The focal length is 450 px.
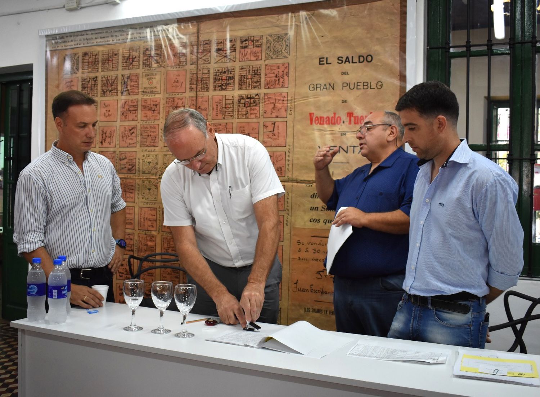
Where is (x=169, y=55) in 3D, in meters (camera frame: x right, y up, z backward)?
(-0.77, 1.09, -3.44)

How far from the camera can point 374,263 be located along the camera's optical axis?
2117 millimetres

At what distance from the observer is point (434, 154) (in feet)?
5.86

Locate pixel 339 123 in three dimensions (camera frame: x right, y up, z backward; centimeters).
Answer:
(45, 49, -296)

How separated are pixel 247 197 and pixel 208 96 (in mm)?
1391

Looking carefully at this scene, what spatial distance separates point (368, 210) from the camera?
7.26 feet

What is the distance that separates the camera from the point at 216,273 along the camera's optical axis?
2.28 meters

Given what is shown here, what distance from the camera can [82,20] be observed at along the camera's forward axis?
12.3ft

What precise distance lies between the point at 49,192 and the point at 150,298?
109 cm

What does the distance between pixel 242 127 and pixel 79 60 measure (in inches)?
64.1

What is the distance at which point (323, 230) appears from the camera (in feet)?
9.87

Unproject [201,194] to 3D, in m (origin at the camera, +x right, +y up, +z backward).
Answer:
(-0.33, 0.02, -2.20)

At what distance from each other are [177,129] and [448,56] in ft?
6.01

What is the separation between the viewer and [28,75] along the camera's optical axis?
431 centimetres

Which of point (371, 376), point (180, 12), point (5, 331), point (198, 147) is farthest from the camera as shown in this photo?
point (5, 331)

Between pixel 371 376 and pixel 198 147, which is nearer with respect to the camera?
pixel 371 376

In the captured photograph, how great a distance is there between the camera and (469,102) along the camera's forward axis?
9.31 feet

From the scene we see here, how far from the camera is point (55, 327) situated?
5.67ft

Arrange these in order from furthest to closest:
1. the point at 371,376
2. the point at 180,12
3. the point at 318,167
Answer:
the point at 180,12
the point at 318,167
the point at 371,376

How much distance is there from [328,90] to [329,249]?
1216 mm

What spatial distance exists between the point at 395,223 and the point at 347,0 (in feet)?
5.33

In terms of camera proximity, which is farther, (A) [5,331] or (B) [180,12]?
(A) [5,331]

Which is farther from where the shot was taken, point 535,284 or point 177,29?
point 177,29
